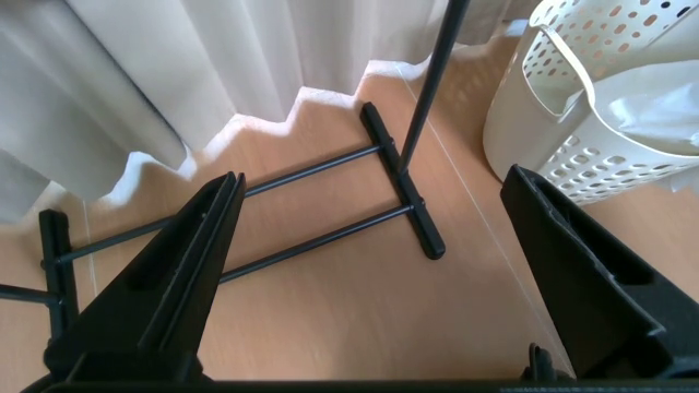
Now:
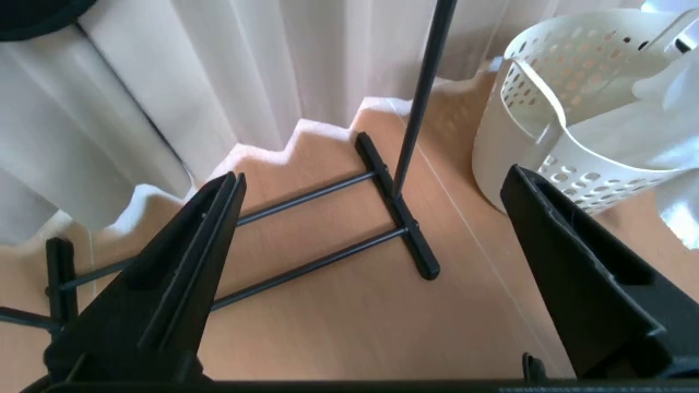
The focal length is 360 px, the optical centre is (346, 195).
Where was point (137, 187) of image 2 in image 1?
[130, 155]
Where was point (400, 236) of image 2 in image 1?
[405, 214]
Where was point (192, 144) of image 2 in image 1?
[187, 114]
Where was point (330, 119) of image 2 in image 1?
[333, 86]
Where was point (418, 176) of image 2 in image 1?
[426, 150]
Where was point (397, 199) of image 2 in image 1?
[402, 175]
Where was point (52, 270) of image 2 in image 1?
[47, 243]
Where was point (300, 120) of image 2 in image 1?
[302, 88]
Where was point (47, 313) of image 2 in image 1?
[44, 288]
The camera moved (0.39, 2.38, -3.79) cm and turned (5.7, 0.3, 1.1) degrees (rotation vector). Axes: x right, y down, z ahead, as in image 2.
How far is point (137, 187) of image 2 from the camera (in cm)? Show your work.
Same point in image 1: (130, 155)
Lens distortion: small
With the camera's turn undone = (130, 155) rotated by (-5.7, -0.3, -1.1) degrees = (128, 195)
Disparity in x = 128 - 137 = -9 px, too small to triangulate
Depth ≈ 89.0 cm
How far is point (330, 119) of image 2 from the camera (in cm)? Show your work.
Same point in image 1: (333, 86)
Lens distortion: small
With the camera's turn undone = (333, 86) rotated by (-5.7, -0.3, -1.1) degrees = (330, 124)
Disparity in y = 124 - 119 = 5 px, too small to triangulate
Depth ≈ 95.8 cm
